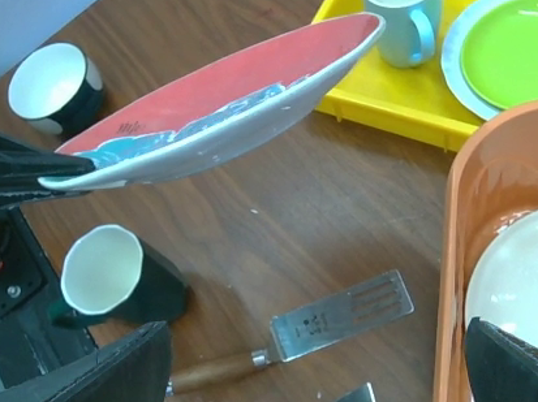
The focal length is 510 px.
Operator: how far do I still have to push forward to be even with the pale-blue handle
Tell me briefly.
Robot: 40.9cm forward.
Operator: Where does the pale-blue handle sit laterally compared with the fingertips? Tell me briefly.
Robot: Approximately 9.4cm to the right.
